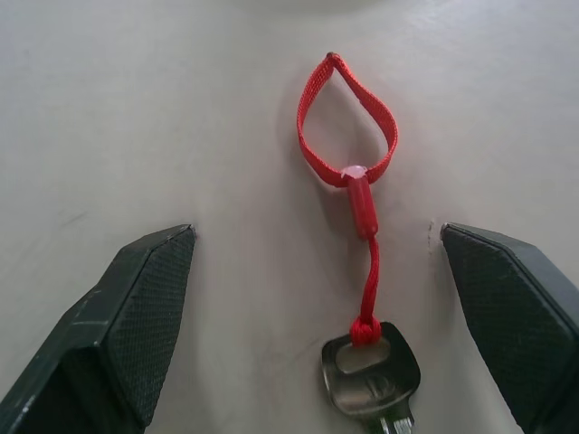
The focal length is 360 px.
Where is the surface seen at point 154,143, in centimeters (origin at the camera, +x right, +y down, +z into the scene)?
(-4.5, -2.5, 11.8)

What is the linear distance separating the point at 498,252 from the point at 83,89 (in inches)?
5.58

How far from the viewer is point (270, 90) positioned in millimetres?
127

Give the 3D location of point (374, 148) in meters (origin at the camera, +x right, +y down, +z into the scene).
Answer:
(0.028, -0.023, 0.116)

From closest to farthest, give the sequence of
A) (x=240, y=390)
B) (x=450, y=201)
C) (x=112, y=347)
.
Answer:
(x=112, y=347) → (x=240, y=390) → (x=450, y=201)

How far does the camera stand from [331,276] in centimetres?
10.2

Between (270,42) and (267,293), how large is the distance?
0.10 meters

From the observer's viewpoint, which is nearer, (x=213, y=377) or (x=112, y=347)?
(x=112, y=347)

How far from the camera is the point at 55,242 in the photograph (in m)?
0.10

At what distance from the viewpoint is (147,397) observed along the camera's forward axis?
0.07m

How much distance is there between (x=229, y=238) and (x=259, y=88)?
57 millimetres

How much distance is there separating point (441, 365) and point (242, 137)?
0.296 feet

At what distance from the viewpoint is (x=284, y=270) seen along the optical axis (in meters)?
0.10

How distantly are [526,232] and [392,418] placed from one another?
0.07 m

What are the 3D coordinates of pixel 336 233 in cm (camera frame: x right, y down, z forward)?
(1.4, 0.5, 10.7)

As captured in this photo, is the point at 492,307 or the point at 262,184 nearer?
the point at 492,307

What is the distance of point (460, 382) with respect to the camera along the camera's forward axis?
9.0cm

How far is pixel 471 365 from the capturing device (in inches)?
3.61

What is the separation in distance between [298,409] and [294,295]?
29 millimetres

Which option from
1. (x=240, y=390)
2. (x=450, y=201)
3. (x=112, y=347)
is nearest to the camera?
(x=112, y=347)

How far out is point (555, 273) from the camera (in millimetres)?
67

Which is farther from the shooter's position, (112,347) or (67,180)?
(67,180)

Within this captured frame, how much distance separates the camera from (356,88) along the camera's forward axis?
0.12m
